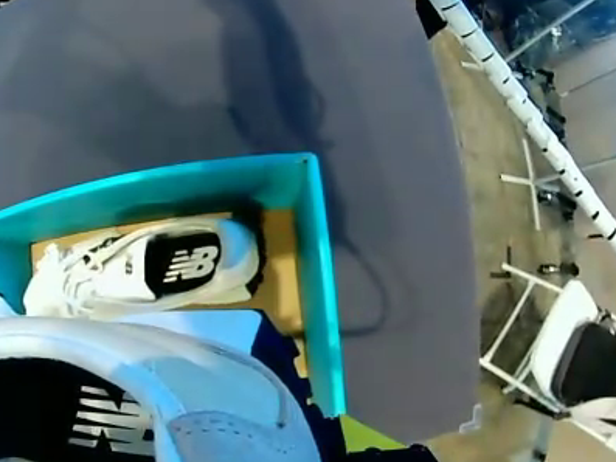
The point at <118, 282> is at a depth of 242 millimetres.
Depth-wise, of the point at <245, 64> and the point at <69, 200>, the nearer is the point at <69, 200>.
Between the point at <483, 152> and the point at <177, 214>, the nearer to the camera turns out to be the point at <177, 214>.
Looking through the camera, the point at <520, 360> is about 1220 millimetres away.
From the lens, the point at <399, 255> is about 391 millimetres away.
